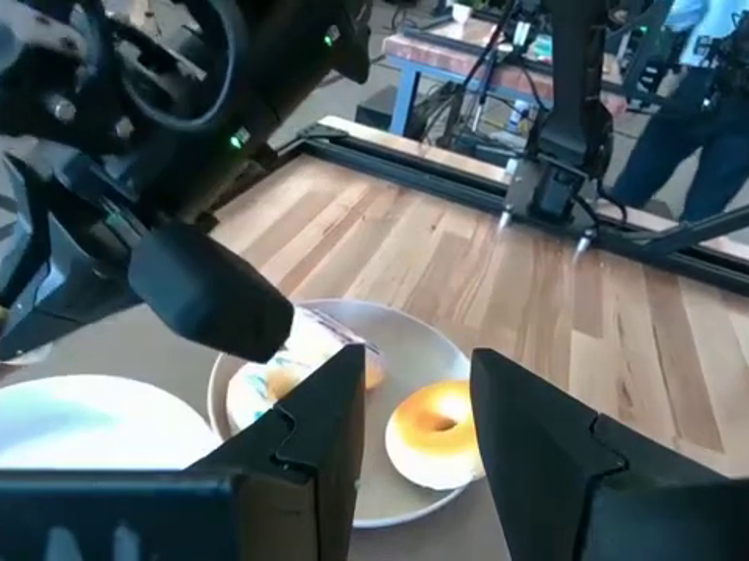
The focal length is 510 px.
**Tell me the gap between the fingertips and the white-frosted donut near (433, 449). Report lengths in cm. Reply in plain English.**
Straight-line range from the fingertips to the white-frosted donut near (433, 449): 21.9 cm.

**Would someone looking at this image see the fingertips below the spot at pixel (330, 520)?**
No.

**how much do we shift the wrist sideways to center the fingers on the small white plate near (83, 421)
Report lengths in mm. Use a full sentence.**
Measured left/right from the fingertips, the small white plate near (83, 421) sits 207 mm to the left.

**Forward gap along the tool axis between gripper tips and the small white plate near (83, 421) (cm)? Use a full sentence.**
To be level with the small white plate near (83, 421), the gripper must still advance 18.1 cm.

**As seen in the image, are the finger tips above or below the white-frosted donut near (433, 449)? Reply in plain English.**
In the image, the finger tips are above the white-frosted donut near (433, 449).

